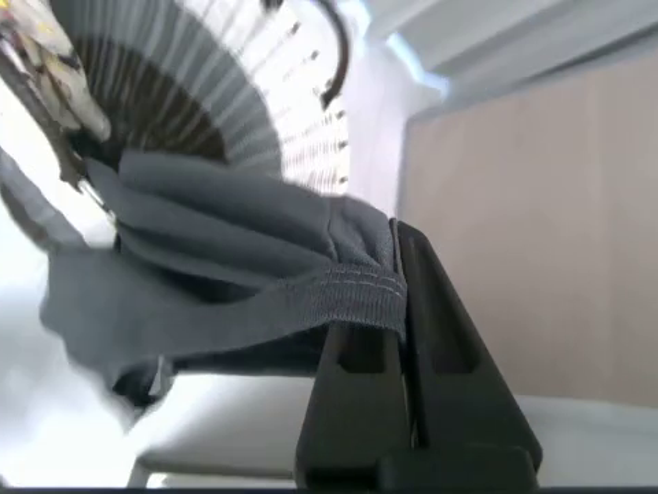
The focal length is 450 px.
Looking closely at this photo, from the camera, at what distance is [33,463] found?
69.7 cm

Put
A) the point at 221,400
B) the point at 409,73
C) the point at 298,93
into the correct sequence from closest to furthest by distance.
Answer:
the point at 298,93 → the point at 221,400 → the point at 409,73

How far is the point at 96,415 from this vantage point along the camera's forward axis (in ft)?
2.486

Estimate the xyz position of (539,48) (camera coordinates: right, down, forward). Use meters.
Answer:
(0.585, -0.551, 1.192)

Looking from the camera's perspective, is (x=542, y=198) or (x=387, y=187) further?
(x=387, y=187)

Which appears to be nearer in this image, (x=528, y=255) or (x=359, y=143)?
(x=528, y=255)

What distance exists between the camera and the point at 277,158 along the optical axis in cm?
65.0

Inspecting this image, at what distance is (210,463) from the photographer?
858 mm

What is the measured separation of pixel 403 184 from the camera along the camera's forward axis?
131.0 centimetres

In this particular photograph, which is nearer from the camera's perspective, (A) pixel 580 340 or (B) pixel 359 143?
(A) pixel 580 340

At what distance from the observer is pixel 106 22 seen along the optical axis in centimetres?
64.5

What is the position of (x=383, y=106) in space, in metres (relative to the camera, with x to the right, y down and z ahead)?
(0.163, -0.420, 1.314)

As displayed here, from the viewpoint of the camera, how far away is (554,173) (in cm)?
100.5

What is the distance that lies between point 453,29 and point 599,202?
0.627 meters

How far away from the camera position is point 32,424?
702 millimetres

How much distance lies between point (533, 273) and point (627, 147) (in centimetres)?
33.4

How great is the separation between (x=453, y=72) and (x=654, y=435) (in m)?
1.099

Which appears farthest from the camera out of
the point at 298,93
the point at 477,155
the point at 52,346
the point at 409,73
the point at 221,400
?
the point at 409,73

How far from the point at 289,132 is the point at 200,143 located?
0.248m

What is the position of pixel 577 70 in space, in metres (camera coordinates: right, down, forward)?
(0.620, -0.440, 1.062)

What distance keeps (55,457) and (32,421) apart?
6.9 centimetres

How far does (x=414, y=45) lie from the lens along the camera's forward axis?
1305 mm

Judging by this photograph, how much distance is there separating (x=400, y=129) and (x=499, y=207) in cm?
43.9
